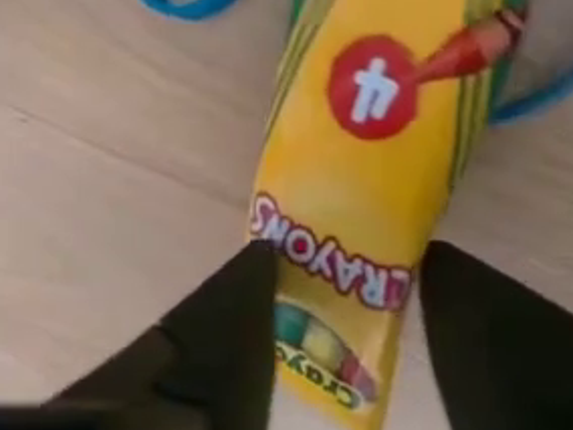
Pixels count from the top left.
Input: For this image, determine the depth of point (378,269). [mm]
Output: Roughly 100 millimeters
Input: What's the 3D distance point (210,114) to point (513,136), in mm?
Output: Roughly 56 millimeters
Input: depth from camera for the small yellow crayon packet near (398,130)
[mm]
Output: Roughly 93 millimeters
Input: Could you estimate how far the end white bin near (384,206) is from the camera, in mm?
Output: Can't see any end white bin
